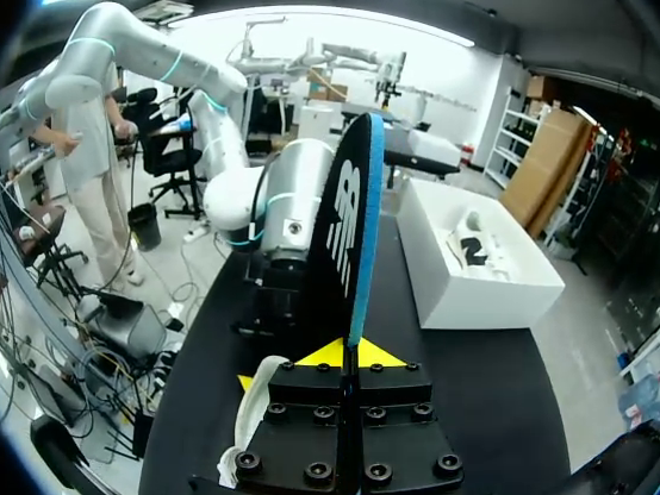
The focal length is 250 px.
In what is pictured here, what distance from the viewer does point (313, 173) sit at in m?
0.348

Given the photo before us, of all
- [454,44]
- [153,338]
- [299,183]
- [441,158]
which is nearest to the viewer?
[299,183]

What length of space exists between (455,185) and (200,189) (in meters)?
3.296

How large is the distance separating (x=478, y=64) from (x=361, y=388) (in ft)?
16.871

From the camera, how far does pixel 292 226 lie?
32.0cm

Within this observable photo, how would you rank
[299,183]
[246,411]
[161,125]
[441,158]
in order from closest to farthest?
[246,411]
[299,183]
[441,158]
[161,125]

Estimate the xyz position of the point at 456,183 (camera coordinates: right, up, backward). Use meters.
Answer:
(1.908, 0.977, -3.393)

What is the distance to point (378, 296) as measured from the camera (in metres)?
0.485

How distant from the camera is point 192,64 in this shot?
376mm

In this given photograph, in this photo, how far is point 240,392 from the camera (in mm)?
304

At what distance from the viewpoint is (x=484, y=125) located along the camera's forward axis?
11.903 ft

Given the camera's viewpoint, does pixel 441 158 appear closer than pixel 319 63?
No

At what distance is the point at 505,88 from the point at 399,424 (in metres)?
5.311

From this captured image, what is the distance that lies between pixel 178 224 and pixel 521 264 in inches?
86.42

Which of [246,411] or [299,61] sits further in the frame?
[299,61]

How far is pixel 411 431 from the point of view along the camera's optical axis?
0.058m

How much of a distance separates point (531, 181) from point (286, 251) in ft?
11.265

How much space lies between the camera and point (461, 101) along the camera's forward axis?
3508 mm

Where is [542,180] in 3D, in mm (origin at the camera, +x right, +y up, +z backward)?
(2558, 836, -2173)

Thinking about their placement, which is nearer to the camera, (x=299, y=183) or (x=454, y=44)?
(x=299, y=183)

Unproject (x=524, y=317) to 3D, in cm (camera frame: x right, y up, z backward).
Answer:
(40.7, -14.9, -40.0)

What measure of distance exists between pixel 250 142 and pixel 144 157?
1038 millimetres

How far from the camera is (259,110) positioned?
3.574 m
